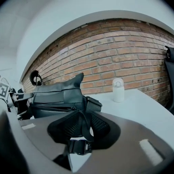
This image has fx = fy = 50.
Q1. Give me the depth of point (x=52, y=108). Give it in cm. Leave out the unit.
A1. 13.8

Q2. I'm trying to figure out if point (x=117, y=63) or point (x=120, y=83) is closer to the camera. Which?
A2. point (x=120, y=83)

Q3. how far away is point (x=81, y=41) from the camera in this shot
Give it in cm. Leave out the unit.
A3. 37.9

